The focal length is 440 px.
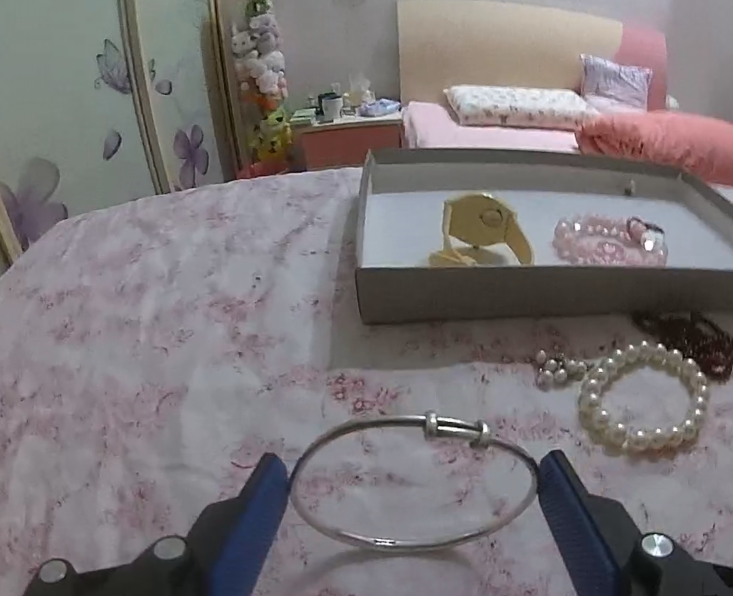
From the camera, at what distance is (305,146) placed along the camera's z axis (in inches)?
75.60

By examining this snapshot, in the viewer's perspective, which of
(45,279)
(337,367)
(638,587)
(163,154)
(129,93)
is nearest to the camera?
(638,587)

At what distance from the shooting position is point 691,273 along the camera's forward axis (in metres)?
0.202

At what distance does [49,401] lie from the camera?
0.208 metres

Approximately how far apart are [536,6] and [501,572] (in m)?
2.382

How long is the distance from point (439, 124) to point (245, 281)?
1.646 meters

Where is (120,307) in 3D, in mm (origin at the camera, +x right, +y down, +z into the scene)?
(-177, 2, 279)

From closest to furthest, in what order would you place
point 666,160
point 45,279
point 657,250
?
point 657,250, point 45,279, point 666,160

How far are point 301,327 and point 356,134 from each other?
5.877 feet

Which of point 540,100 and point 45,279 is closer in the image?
point 45,279

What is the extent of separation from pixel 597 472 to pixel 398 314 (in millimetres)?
126

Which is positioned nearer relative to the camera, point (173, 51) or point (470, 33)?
point (173, 51)

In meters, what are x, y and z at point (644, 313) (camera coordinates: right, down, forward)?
(0.161, 0.005, 0.220)

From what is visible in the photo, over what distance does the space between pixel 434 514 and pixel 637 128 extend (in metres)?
1.343

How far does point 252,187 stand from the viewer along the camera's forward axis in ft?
1.442

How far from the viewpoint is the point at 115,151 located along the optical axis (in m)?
1.166

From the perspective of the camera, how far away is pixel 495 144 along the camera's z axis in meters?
1.485

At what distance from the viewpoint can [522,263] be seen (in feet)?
0.844

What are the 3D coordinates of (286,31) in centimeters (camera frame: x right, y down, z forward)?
(-43.1, -134.6, 189.6)

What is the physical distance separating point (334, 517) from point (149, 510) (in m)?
0.080

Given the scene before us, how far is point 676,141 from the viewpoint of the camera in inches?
39.16

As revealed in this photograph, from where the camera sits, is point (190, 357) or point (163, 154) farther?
point (163, 154)

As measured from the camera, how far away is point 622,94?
1800 mm
